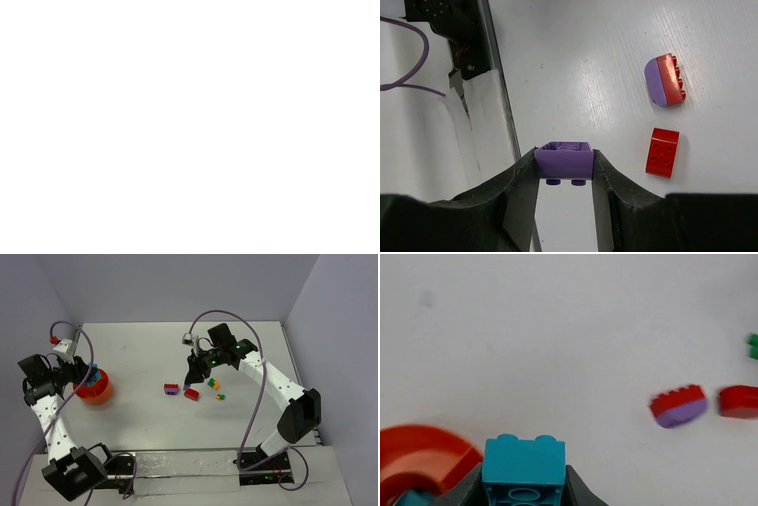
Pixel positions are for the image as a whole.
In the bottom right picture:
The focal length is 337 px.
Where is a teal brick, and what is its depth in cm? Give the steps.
Position in the image: (524, 484)
Edges: (483, 483), (563, 485)
Apparent size = sqrt((563 - 483)^2 + (485 - 483)^2) = 80 px
Physical size ≈ 2.9 cm
Distance = focal length * physical size / apparent size = 337 * 2.9 / 80 = 12.2 cm
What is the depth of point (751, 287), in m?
0.540
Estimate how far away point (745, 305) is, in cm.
52.5
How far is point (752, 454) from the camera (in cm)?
44.4
